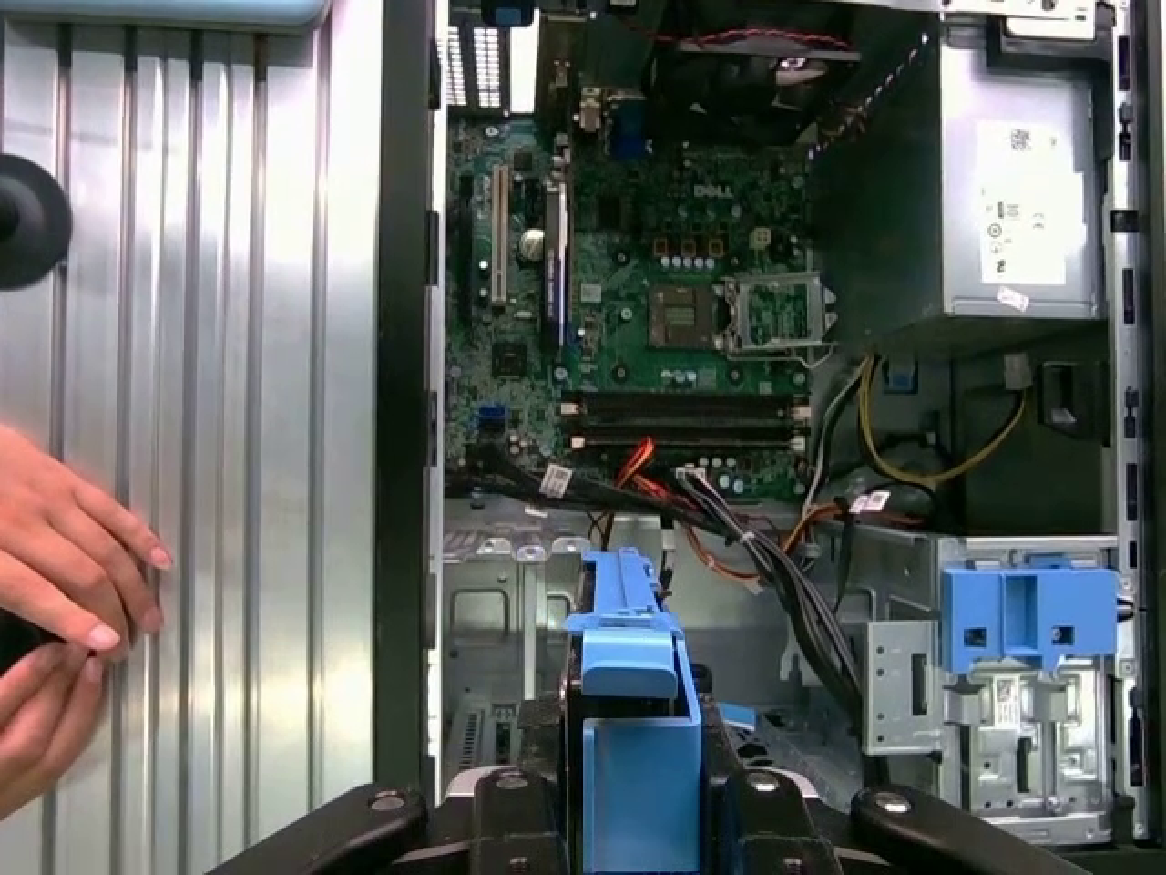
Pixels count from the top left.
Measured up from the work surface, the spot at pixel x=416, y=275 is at 0.17 m.
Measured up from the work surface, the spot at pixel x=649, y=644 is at 0.34 m.
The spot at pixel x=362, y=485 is 0.00 m above the work surface.
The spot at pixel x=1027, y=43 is 0.16 m above the work surface.
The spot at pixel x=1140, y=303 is 0.16 m above the work surface.
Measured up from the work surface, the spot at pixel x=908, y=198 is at 0.12 m.
